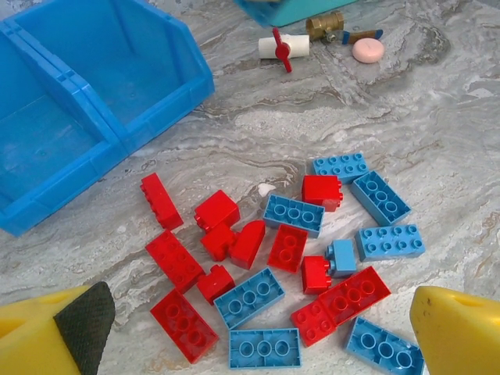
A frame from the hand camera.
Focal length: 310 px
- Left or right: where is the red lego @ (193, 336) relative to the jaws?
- Left
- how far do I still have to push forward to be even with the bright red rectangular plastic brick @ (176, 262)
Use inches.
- Approx. 7.3 inches
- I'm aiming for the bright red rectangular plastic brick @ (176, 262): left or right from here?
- Left
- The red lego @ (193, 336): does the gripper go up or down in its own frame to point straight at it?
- Down
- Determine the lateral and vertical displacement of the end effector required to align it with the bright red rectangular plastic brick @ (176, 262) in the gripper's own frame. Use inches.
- Left: 3.3 inches and down: 5.4 inches
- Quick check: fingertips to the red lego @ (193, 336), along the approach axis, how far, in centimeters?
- Approx. 12.7 centimeters
